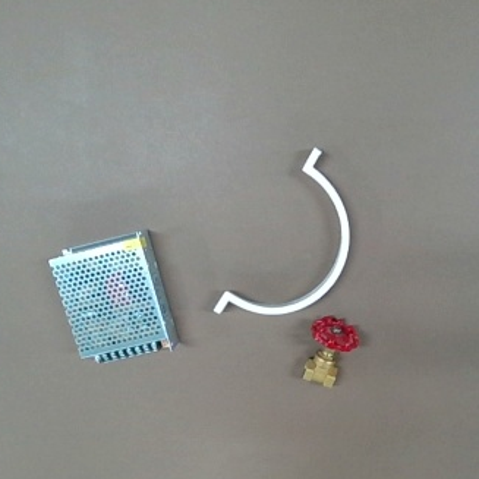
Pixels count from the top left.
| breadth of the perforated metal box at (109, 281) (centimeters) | 10.5 |
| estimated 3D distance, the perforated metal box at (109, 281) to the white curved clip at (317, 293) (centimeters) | 21.5 |
